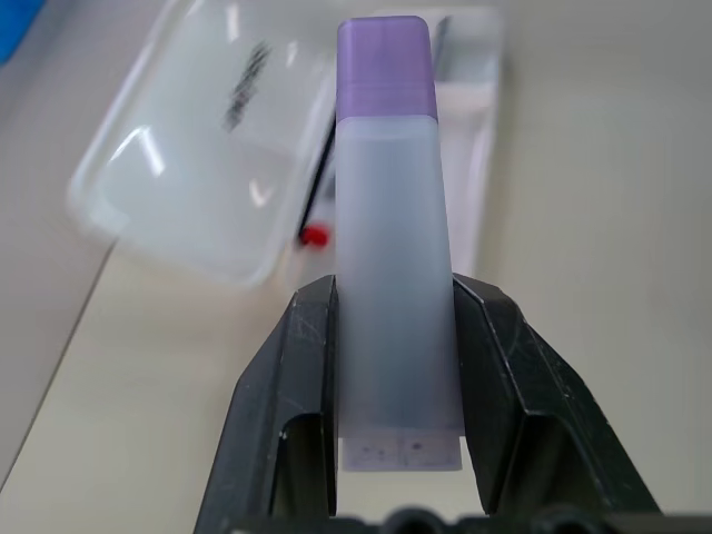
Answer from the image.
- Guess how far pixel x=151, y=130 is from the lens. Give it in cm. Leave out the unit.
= 19.1
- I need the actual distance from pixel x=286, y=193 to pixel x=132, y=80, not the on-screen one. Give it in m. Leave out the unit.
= 0.087
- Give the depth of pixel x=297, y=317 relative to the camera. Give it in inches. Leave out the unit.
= 3.1
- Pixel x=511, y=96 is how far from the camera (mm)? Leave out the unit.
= 249
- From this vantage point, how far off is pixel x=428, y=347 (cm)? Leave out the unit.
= 8.7
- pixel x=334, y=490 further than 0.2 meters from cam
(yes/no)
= No.
